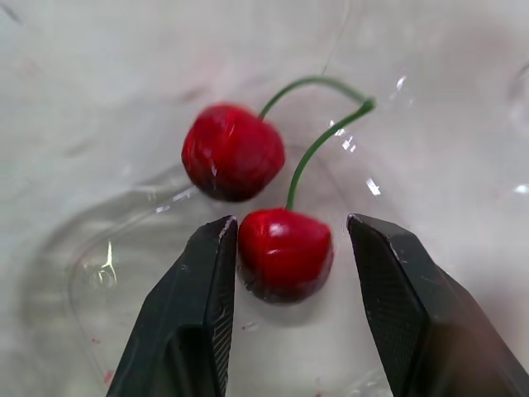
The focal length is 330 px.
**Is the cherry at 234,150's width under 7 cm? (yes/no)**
yes

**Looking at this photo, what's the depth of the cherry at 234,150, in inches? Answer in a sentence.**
From the lens, the cherry at 234,150 is about 3.7 in away.

